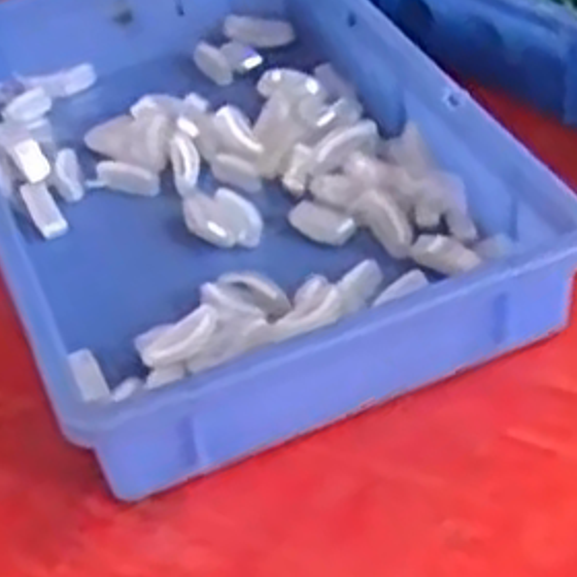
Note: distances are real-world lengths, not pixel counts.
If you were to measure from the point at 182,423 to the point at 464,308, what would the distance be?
0.417ft

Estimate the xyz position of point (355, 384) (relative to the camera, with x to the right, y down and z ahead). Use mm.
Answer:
(29, 41, 582)

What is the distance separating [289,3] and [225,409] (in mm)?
366

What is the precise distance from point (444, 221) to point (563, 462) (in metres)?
0.15

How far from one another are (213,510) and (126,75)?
1.222 ft

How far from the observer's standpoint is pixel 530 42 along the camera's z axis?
2.313 feet

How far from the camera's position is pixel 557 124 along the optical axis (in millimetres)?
709

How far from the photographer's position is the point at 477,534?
1.749ft

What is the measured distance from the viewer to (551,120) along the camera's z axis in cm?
71.1

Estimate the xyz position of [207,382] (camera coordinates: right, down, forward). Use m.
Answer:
(-0.031, 0.036, 0.538)

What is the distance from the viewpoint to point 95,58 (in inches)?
33.13

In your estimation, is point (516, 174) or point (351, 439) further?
point (516, 174)

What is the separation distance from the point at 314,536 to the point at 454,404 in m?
0.09

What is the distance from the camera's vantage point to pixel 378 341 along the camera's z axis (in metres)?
0.56

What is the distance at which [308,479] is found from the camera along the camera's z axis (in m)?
0.57

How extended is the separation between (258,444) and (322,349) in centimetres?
5.7

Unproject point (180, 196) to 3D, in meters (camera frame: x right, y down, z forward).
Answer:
(-0.057, -0.049, 0.719)

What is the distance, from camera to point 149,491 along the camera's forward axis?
566 mm

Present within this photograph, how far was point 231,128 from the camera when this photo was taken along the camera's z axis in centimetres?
74.1
